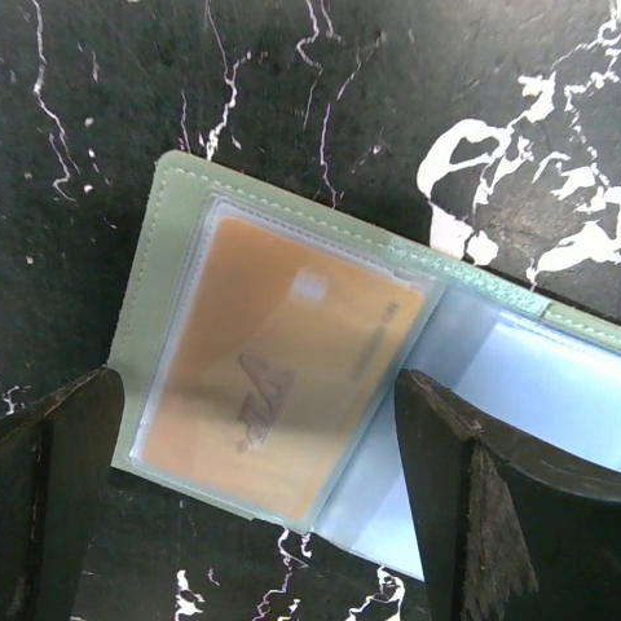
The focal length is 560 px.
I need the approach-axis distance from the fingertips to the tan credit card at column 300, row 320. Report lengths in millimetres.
13
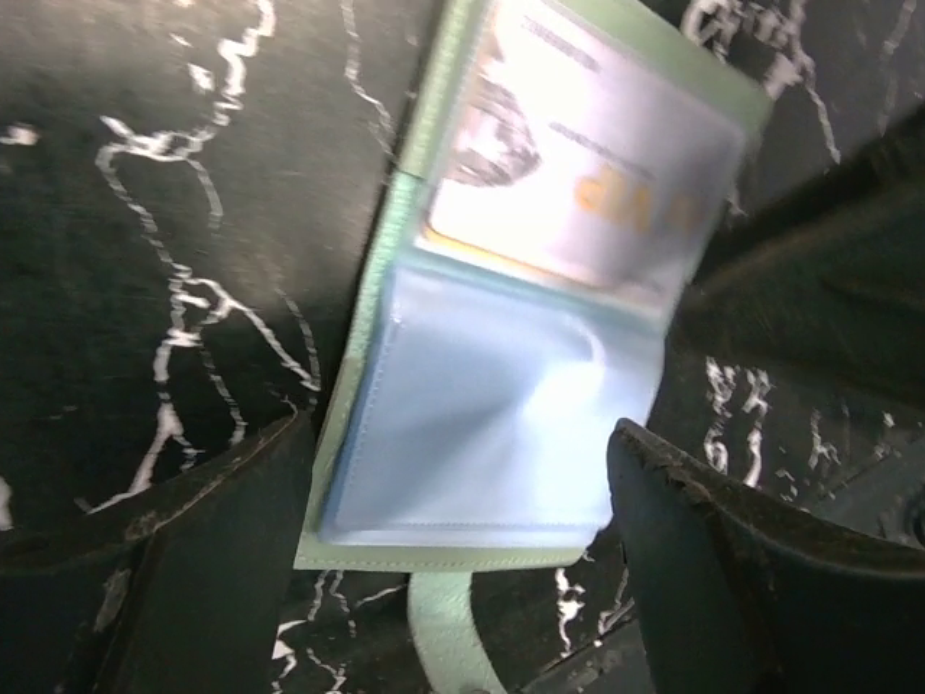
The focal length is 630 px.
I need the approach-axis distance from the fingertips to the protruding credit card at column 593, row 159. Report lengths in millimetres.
57
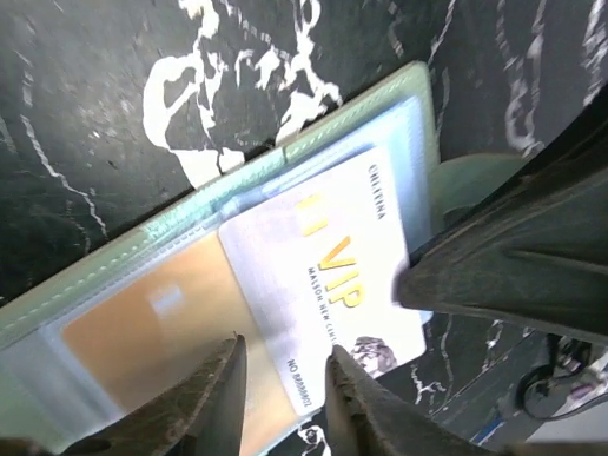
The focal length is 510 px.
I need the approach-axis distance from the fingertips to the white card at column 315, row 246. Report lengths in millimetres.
25
